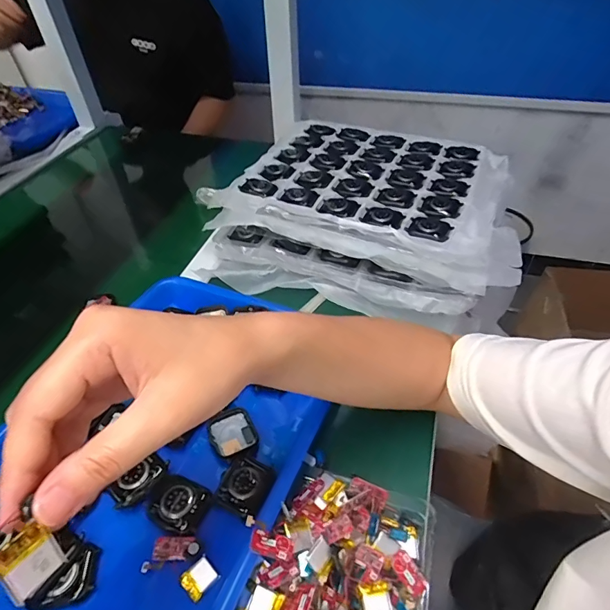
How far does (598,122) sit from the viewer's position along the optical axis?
0.822 metres

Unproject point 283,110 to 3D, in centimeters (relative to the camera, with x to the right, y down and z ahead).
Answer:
(-3.4, -31.2, 66.2)

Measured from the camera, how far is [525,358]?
0.930 feet

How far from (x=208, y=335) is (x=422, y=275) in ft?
0.979

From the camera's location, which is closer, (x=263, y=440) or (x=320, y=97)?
(x=263, y=440)

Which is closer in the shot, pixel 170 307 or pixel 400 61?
pixel 170 307

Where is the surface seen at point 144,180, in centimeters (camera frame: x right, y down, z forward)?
(-45.7, -35.4, 117.9)

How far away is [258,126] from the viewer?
112.0cm

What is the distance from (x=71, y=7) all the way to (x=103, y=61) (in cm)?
11.0

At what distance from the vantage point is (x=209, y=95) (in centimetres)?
103.0

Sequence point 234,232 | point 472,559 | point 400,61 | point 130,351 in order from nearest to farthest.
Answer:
point 130,351, point 472,559, point 234,232, point 400,61

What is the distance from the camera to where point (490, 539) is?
0.392m

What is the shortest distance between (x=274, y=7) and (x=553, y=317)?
668 mm

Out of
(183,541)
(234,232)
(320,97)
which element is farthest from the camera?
(320,97)

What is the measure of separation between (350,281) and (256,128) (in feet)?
2.688

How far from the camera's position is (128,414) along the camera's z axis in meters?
0.172

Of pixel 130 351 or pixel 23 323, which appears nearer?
pixel 130 351

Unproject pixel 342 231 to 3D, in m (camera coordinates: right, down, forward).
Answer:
(0.041, -0.082, 0.458)

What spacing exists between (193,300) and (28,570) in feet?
1.092

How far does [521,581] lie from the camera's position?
1.181ft

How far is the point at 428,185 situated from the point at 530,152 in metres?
0.618

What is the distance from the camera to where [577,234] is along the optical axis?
116.5 centimetres

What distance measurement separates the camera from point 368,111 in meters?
0.972
